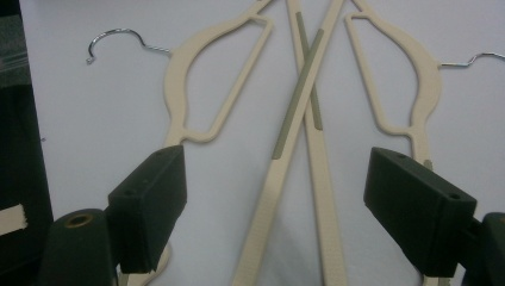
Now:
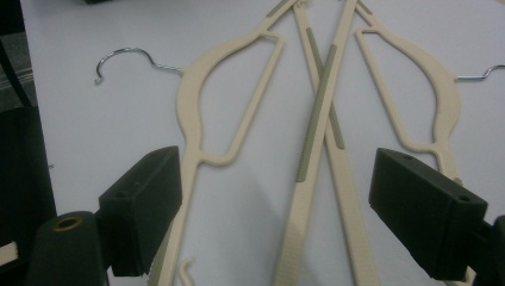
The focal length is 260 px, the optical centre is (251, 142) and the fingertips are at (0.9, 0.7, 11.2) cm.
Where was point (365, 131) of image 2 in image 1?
[344, 114]
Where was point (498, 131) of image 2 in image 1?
[474, 117]
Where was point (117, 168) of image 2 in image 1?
[105, 144]
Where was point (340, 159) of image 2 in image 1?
[317, 139]
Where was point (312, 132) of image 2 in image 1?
[292, 113]
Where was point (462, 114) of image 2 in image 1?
[442, 100]
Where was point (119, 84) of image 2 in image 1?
[110, 63]
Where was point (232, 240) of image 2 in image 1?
[209, 210]
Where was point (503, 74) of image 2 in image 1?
[487, 62]
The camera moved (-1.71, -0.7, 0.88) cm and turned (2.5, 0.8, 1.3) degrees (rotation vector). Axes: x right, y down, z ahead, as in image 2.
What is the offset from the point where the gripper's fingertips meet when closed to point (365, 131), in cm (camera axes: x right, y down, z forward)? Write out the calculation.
Match in image 1: (344, 114)
Lens distortion: small
With the camera's turn undone = (344, 114) rotated by (-2.5, -0.8, -1.3) degrees = (339, 123)
Parallax in x = 339 - 365 = -26 px
Pixels from centre = 339 - 251 = 88 px
Depth = (focal length * move right - pixels from centre * move ahead) / parallax = (260 * (-1.71) - 88 * 0.88) / (-26) = (-444.6 - 77.44) / (-26) = -522.04 / (-26) = 20.1 cm
Right of the camera = (x - centre x) * depth / focal length = (365 - 251) * 20.1 / 260 = 8.8 cm
Down from the camera = (y - centre y) * depth / focal length = (131 - 142) * 20.1 / 260 = -0.9 cm
Offset = (right, down, depth) - fingertips = (8.8, -0.9, 20.1) - (0.9, 0.7, 11.2) = (7.9, -1.6, 8.9) cm
If I closed now, would that point be between the fingertips? no
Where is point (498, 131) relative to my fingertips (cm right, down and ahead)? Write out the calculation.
Match in image 1: (474, 117)
Lens distortion: small
With the camera's turn undone = (474, 117) rotated by (-2.5, -0.8, -1.3) degrees = (467, 124)
Parallax in x = 467 - 498 = -31 px
Pixels from centre = 467 - 251 = 216 px
Depth = (focal length * move right - pixels from centre * move ahead) / parallax = (260 * (-1.71) - 216 * 0.88) / (-31) = (-444.6 - 190.08) / (-31) = -634.68 / (-31) = 20.5 cm
Right of the camera = (x - centre x) * depth / focal length = (498 - 251) * 20.5 / 260 = 19.5 cm
Down from the camera = (y - centre y) * depth / focal length = (131 - 142) * 20.5 / 260 = -0.9 cm
Offset = (right, down, depth) - fingertips = (19.5, -0.9, 20.5) - (0.9, 0.7, 11.2) = (18.6, -1.6, 9.3) cm
If I closed now, would that point be between the fingertips? no
